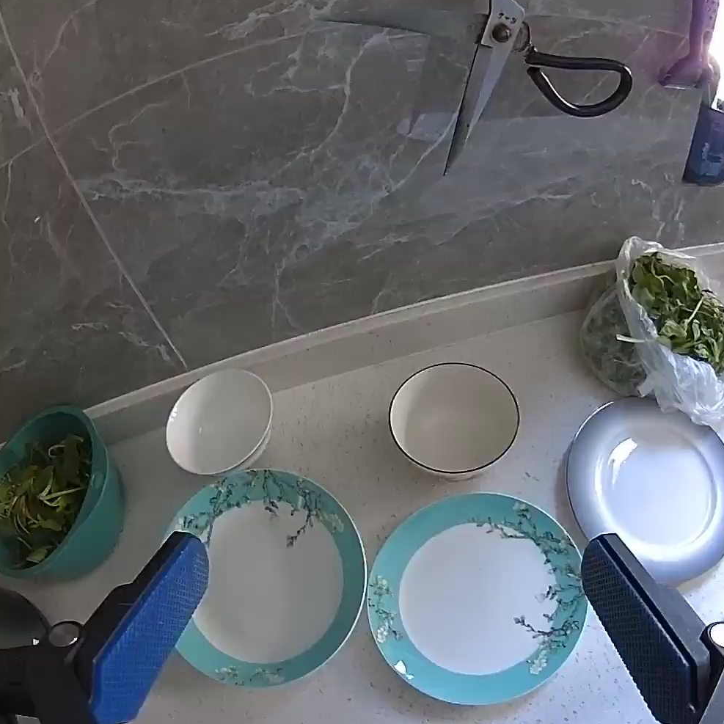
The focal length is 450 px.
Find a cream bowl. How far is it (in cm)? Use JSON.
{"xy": [451, 417], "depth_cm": 45.9}
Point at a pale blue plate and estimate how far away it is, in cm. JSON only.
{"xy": [296, 502], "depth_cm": 42.4}
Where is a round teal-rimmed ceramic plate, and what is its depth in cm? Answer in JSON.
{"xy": [475, 592], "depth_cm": 36.7}
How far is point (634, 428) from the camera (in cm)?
42.6
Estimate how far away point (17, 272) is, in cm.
28.0
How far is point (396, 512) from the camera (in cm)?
41.4
